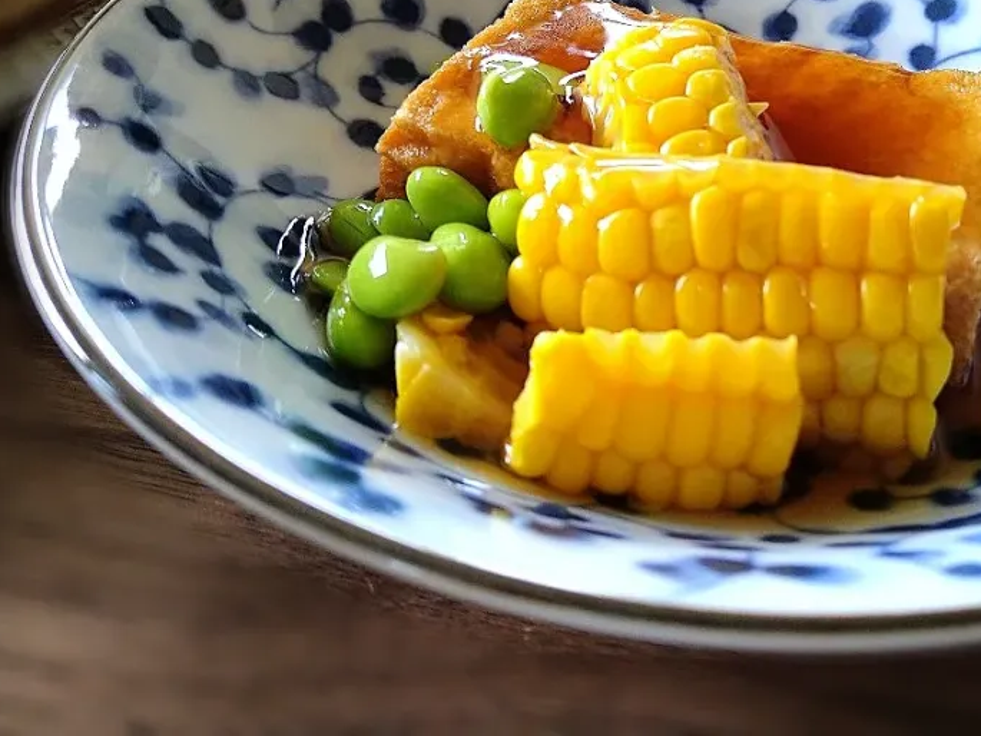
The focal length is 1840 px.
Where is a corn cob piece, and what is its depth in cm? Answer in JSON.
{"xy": [754, 274], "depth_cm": 21.0}
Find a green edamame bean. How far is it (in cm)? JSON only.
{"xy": [395, 277], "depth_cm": 21.9}
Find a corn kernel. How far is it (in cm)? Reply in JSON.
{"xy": [758, 231], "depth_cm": 21.0}
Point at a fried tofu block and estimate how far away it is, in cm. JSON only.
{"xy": [798, 108], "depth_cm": 24.9}
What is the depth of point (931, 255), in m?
0.208
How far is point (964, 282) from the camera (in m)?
0.222
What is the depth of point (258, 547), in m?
0.204
